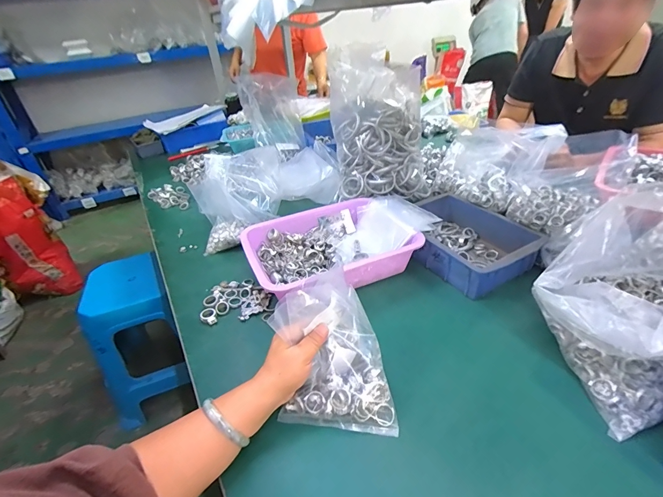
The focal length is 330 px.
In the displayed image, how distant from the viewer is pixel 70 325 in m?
1.621

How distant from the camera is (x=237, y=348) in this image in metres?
0.507

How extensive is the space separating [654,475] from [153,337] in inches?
63.56

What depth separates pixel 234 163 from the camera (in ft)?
2.672

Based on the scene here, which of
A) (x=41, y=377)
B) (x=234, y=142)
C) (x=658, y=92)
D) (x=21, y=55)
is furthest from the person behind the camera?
(x=21, y=55)

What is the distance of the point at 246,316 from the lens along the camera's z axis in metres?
0.565

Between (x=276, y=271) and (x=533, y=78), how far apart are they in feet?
3.352

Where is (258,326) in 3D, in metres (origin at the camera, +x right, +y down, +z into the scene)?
(-0.119, 0.128, 0.546)

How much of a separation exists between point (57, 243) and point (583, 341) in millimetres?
2147

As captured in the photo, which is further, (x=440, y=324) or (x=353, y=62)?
(x=353, y=62)

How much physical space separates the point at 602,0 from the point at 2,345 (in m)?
2.393

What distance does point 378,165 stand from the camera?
2.483 feet

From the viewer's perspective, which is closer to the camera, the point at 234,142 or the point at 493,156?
the point at 493,156

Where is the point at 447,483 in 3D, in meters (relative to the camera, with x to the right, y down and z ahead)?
(0.120, 0.244, 0.348)

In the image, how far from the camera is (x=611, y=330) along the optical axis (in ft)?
1.165

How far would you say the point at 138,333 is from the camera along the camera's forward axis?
1.458 meters

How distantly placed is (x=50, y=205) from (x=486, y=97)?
3068 mm

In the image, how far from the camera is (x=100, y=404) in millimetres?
1251

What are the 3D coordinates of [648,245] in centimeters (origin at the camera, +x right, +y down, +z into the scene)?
(50.5, -0.6, 53.4)

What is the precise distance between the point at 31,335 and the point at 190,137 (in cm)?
121.8

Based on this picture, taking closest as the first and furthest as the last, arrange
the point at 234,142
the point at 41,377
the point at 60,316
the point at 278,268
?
the point at 278,268 < the point at 234,142 < the point at 41,377 < the point at 60,316

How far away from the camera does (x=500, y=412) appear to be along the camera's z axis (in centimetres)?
40.4

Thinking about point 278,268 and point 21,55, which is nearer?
point 278,268
